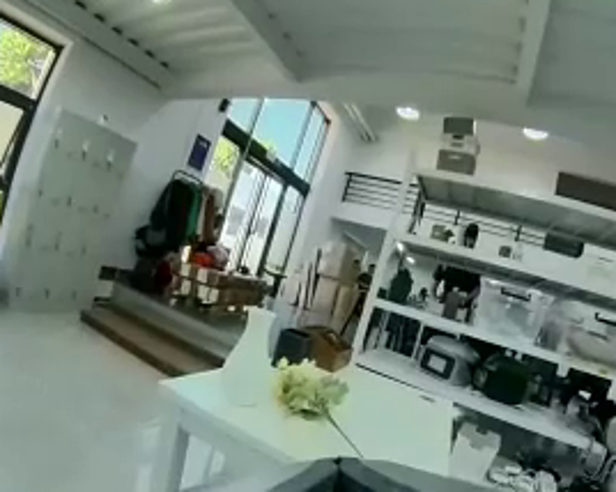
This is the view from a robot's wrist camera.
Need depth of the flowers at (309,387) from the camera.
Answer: The depth of the flowers at (309,387) is 68.8cm.
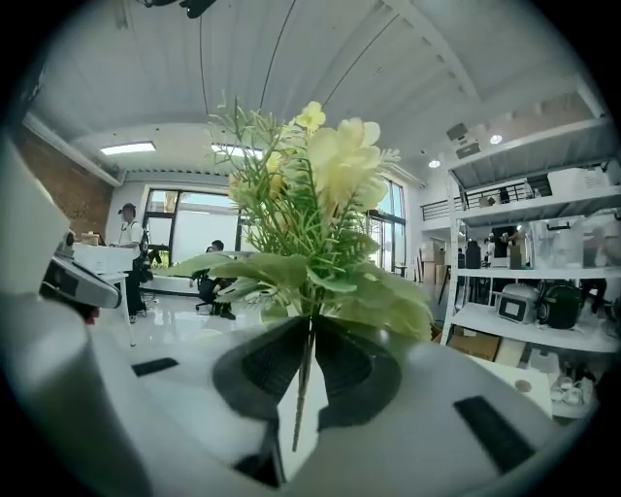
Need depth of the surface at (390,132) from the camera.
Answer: The depth of the surface at (390,132) is 161.7cm.
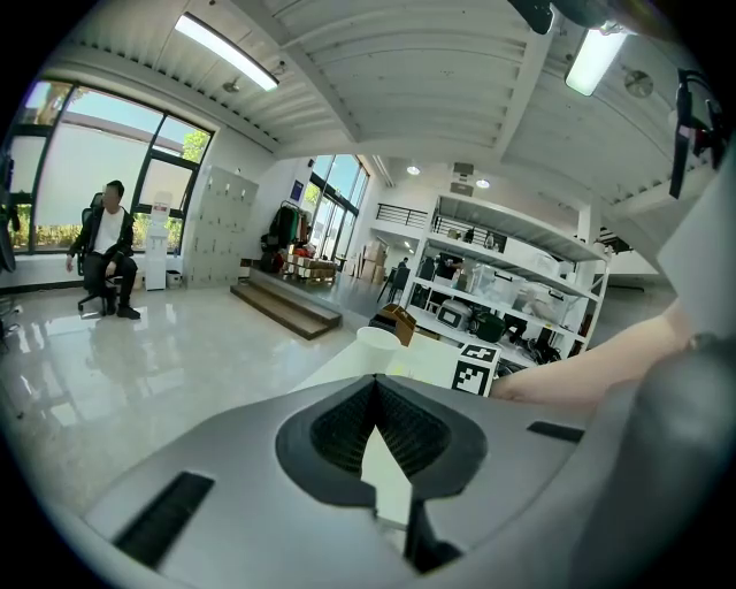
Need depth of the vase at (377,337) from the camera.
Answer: The depth of the vase at (377,337) is 22.9cm.
